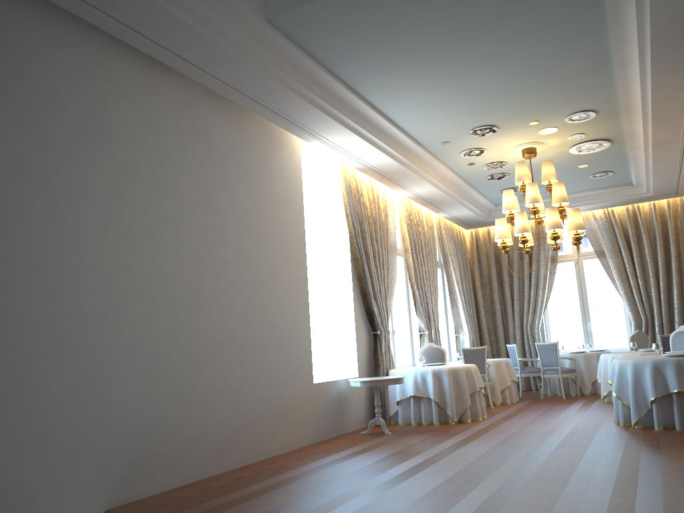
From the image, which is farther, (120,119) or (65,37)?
(120,119)

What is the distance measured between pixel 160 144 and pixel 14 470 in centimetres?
321

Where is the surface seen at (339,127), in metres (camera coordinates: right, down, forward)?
(-0.03, -1.69, 7.76)

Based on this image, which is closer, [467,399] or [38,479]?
[38,479]

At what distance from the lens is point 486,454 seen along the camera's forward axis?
20.3 ft

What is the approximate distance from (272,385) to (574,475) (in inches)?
139

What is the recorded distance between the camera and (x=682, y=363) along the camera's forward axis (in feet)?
23.2

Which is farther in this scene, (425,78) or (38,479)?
(425,78)

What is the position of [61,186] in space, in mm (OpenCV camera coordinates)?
(-2298, -571, 4847)

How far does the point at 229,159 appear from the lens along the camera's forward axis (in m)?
6.94

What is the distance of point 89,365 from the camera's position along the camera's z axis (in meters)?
4.87

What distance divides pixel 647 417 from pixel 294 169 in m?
5.56

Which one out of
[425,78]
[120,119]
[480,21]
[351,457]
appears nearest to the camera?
[120,119]

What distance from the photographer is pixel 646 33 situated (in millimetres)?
5937

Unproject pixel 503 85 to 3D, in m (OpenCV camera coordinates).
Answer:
(2.03, -2.15, 7.42)

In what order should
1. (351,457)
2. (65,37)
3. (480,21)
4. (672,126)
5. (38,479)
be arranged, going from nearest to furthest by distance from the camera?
1. (38,479)
2. (65,37)
3. (480,21)
4. (351,457)
5. (672,126)

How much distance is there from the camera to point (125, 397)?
203 inches

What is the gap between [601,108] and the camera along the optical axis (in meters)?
8.39

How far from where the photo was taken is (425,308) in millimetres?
11775

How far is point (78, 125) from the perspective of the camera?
16.7 ft

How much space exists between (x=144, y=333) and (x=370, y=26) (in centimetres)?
368

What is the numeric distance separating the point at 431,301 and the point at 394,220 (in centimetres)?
207

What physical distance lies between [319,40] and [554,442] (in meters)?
5.07
